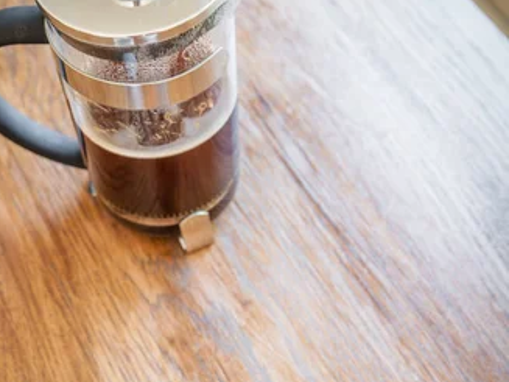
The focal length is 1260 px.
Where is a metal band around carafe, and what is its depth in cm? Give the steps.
Location: (147, 89)
Edge pixels: (72, 88), (221, 77)
Size in pixels = √((221 - 72)² + (88 - 77)²) = 149 px
Physical size ≈ 8.5 cm
Depth = focal length × physical size / size in pixels = 1260 × 8.5 / 149 = 71.9 cm
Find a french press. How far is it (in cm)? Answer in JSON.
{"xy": [133, 58], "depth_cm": 68.5}
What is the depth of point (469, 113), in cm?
86.8
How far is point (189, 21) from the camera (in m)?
0.668
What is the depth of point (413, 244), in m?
0.831
